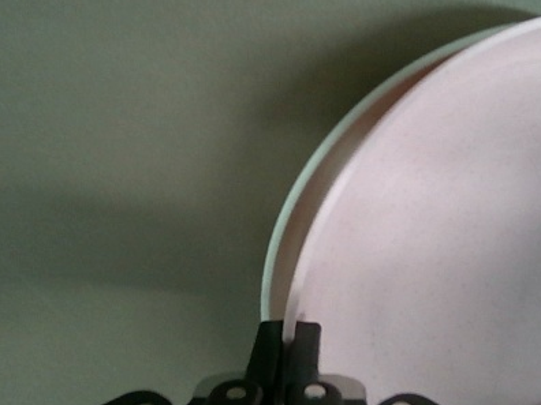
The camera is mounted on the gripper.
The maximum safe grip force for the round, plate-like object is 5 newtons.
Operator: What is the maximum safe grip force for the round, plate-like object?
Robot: Its maximum safe grip force is 5 newtons.
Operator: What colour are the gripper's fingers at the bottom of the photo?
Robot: Black
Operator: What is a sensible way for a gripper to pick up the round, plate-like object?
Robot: Pinch its rim gently
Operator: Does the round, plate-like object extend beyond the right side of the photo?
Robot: Yes, it does
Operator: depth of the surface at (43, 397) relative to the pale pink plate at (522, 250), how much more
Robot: roughly 34 mm
